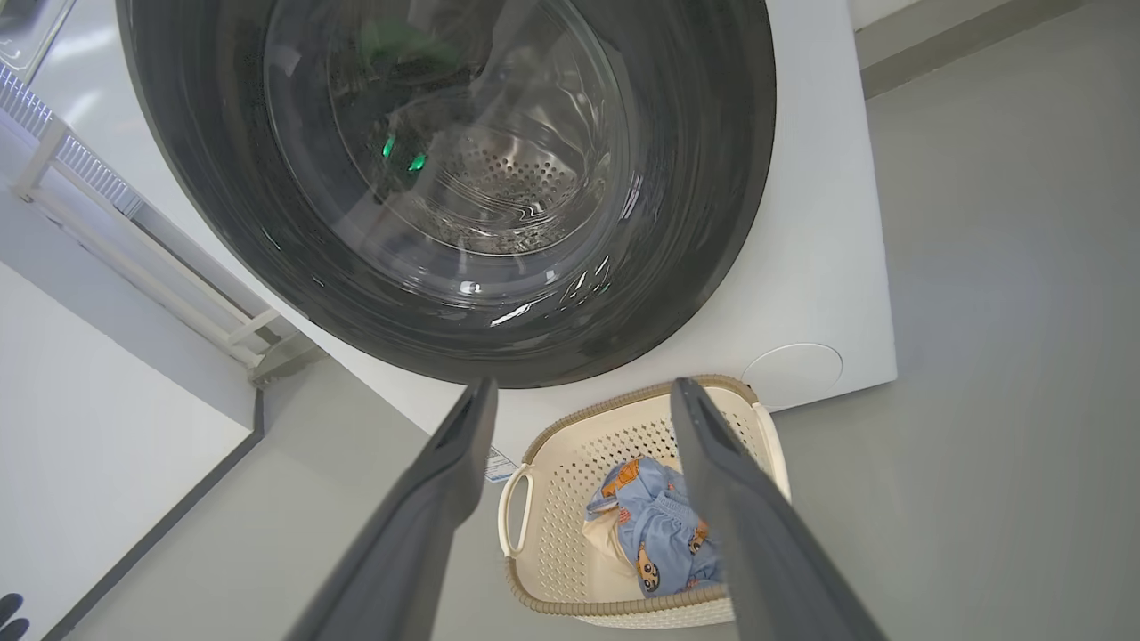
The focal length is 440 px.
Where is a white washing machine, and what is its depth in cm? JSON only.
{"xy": [532, 192], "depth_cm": 41.7}
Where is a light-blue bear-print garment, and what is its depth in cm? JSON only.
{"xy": [671, 548], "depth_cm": 41.6}
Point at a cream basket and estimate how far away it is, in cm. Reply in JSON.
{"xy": [564, 581], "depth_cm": 47.9}
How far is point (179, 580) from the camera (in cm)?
101.0
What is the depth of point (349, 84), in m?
0.350
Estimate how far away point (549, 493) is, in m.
0.521
